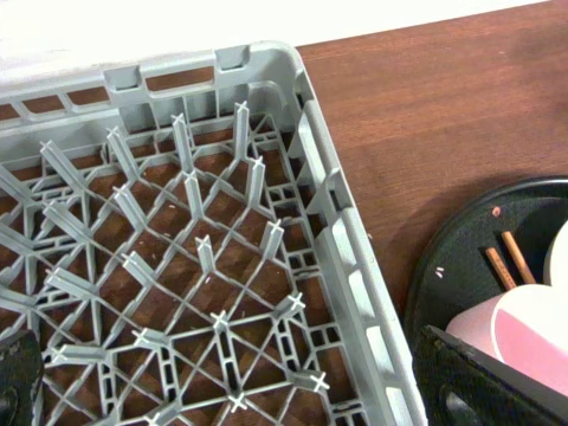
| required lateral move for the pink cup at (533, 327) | right |
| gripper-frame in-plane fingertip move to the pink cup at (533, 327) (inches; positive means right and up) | [8, -5] |
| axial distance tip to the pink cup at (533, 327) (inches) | 5 |
